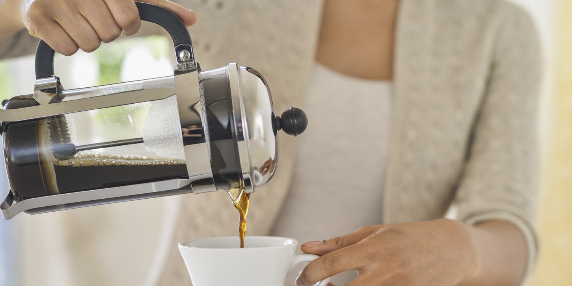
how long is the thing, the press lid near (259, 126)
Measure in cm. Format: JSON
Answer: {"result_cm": 9.7}
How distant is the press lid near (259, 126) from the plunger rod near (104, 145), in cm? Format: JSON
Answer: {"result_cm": 12.9}
